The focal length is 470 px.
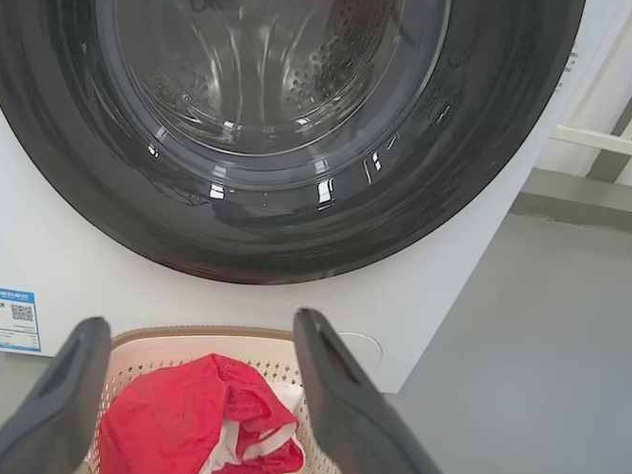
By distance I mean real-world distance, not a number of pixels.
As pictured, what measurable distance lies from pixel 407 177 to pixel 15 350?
497 millimetres

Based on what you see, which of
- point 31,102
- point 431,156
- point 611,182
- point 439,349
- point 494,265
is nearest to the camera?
point 31,102

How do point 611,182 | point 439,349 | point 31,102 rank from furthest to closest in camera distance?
1. point 611,182
2. point 439,349
3. point 31,102

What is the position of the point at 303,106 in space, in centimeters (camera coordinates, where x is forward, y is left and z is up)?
(44.2, 1.2, 12.1)

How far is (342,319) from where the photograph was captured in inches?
22.53

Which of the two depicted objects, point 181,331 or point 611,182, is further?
point 611,182

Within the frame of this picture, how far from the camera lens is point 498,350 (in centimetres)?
84.5

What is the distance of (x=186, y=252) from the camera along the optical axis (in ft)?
1.470

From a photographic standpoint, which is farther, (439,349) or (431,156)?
(439,349)

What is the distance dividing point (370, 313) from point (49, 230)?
37.2 cm

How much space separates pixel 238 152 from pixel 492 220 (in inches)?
10.67

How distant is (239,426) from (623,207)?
4.413ft

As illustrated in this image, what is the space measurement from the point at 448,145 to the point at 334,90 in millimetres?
110

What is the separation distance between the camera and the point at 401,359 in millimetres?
631

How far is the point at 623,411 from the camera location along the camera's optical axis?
811 millimetres

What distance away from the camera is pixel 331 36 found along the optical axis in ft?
1.351

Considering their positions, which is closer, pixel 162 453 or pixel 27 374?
pixel 162 453

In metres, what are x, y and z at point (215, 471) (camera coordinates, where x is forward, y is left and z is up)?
(0.429, 0.093, -0.224)

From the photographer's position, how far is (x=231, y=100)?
0.429m

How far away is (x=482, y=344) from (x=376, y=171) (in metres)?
0.515

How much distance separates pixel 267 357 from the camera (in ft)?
1.774

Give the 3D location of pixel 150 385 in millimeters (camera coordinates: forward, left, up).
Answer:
(390, 144, -132)

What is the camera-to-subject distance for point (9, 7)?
298mm
